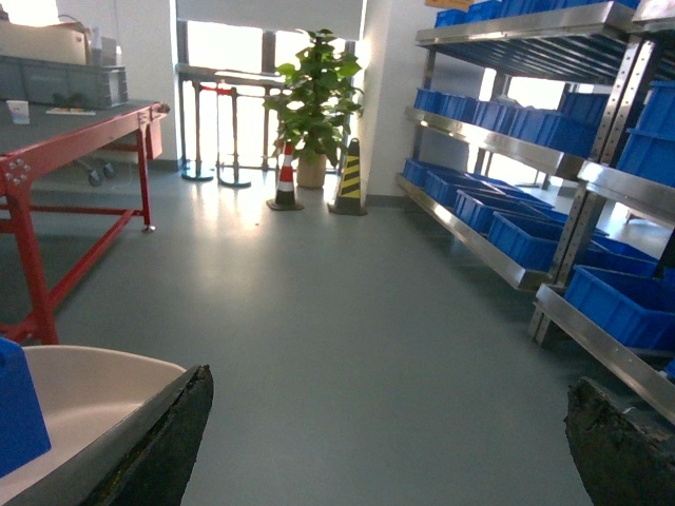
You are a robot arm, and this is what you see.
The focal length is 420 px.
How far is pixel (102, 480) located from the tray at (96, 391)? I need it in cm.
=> 26.7 cm.
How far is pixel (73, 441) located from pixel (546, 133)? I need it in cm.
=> 206.5 cm.
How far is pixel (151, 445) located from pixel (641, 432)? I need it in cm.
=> 8.9 cm.
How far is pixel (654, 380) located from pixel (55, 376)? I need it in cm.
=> 165.1 cm.
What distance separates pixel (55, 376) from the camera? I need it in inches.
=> 11.0 in.
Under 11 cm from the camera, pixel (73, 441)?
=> Nope.
